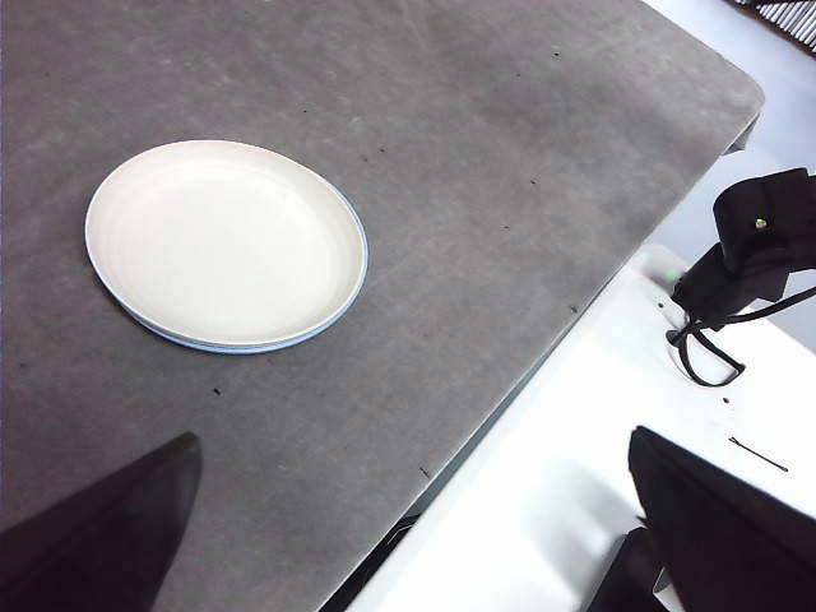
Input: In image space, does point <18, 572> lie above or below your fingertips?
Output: below
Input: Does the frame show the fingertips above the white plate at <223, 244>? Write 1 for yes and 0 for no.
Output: 0
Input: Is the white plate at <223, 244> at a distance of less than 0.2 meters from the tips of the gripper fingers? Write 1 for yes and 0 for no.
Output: 0
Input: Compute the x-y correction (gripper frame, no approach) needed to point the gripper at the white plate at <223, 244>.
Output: 0.161 meters to the left; 0.048 meters down
